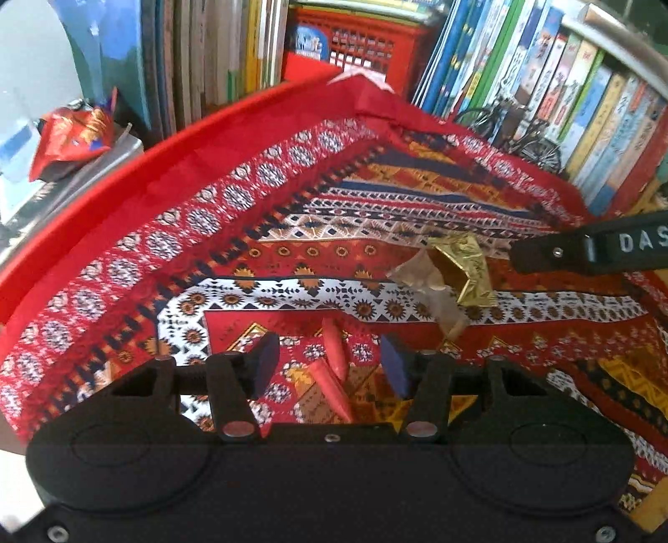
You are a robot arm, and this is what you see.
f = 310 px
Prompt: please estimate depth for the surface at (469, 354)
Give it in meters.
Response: Maybe 0.207 meters.

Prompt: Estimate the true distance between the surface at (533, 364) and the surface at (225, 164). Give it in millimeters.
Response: I'd say 322 millimeters.

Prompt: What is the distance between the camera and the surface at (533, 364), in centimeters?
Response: Estimated at 20.5 centimeters.

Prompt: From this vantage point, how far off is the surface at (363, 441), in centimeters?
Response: About 5.8 centimeters.

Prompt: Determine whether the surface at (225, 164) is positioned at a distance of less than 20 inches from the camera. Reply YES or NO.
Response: YES

